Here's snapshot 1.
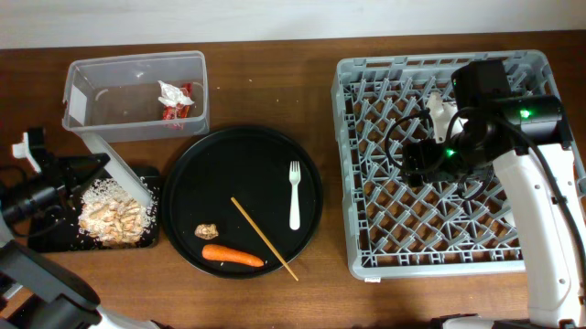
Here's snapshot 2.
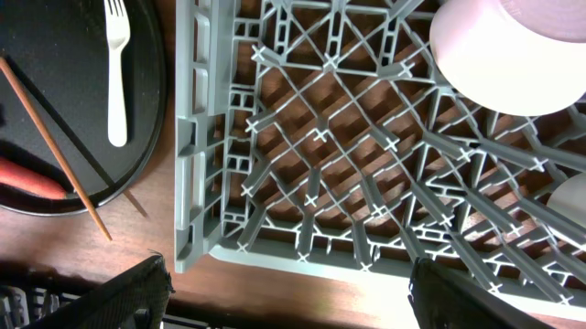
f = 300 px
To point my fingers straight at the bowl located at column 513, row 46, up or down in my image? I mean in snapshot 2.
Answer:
up
